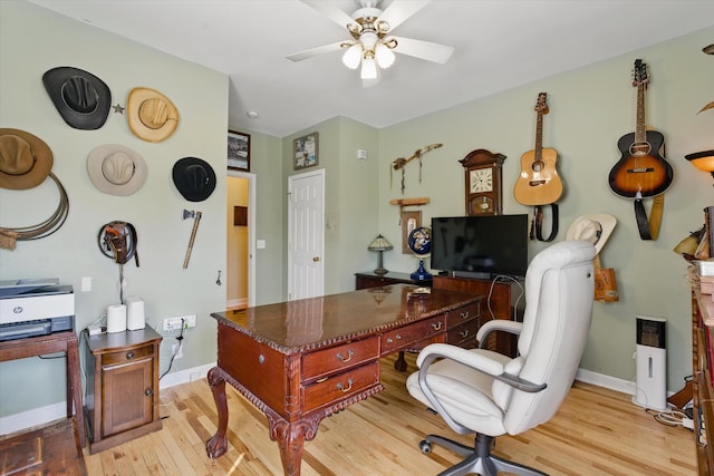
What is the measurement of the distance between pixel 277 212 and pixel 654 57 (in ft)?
14.4

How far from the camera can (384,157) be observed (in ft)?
15.0

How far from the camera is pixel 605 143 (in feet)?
9.21

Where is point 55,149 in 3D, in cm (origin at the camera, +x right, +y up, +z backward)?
(-204, 60, -226)

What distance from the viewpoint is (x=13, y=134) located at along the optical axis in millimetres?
2090

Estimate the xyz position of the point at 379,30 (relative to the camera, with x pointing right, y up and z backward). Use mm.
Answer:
(140, 1266, -2035)

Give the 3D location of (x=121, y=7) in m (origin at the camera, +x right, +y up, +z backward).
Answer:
(-1.56, 1.53, -2.21)

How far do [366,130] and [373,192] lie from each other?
82cm

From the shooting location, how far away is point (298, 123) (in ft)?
14.6

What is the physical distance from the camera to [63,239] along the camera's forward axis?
90.6 inches

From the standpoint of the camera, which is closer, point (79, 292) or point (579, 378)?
point (79, 292)

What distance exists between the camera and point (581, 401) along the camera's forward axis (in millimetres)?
2543

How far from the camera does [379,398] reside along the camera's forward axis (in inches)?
101

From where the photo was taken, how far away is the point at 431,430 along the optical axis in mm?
2141

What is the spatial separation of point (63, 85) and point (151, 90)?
1.78 ft

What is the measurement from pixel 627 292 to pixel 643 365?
565mm

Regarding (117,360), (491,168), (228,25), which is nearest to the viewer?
(117,360)

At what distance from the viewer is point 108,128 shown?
247 cm

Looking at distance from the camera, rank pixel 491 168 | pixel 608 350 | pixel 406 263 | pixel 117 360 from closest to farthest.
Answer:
1. pixel 117 360
2. pixel 608 350
3. pixel 491 168
4. pixel 406 263

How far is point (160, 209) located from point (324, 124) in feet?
7.78

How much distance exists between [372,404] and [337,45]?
8.17ft

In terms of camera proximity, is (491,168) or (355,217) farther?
(355,217)

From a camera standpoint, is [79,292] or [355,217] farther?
[355,217]
